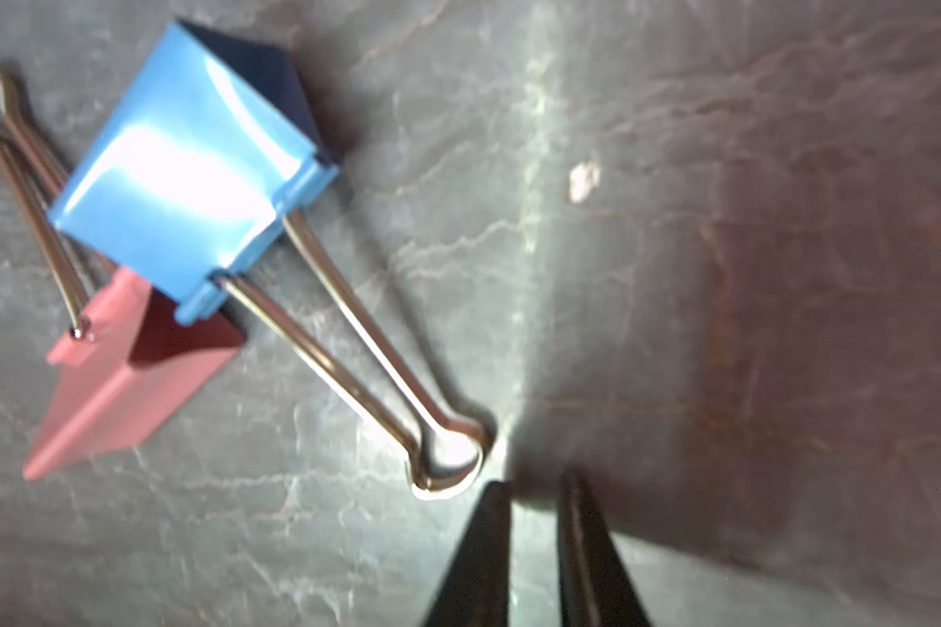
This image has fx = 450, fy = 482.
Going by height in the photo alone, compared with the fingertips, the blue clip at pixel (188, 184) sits higher.
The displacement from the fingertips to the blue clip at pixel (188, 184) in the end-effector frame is 3 in left, 2 in up and 1 in forward.
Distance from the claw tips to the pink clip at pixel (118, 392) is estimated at 4 in.
